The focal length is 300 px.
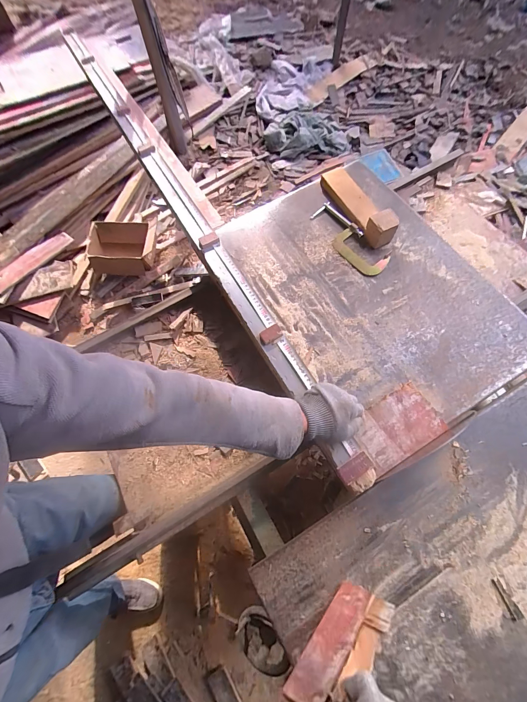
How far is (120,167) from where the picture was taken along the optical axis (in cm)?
158.3

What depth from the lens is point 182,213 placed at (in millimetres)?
767

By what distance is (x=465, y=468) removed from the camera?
0.573 m

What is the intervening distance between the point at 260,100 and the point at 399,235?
69.99 inches

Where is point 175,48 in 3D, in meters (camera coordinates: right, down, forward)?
(-0.544, -1.858, 1.826)

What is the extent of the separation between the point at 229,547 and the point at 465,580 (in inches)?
34.01

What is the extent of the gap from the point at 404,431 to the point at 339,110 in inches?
95.22

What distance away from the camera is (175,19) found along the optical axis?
6.138 ft

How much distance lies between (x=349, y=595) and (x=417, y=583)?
0.426 ft

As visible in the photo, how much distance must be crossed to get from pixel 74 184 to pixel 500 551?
2.207 metres

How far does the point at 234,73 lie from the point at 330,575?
2685mm

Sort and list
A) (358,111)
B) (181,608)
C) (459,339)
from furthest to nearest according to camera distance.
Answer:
(358,111)
(181,608)
(459,339)

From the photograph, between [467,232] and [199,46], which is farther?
[199,46]

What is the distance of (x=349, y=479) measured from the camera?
0.514 m

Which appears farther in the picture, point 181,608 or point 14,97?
point 14,97

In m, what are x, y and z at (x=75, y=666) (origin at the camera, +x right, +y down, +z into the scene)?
(-0.686, 1.152, 1.071)

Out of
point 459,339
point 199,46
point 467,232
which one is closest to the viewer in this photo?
point 459,339

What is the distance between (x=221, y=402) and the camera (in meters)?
0.383

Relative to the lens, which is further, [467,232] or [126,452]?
[467,232]

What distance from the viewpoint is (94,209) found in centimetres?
163.0

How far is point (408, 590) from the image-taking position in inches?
20.19

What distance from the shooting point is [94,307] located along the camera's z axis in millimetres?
1530

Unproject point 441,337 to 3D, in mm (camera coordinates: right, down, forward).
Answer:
(404, -30, 672)
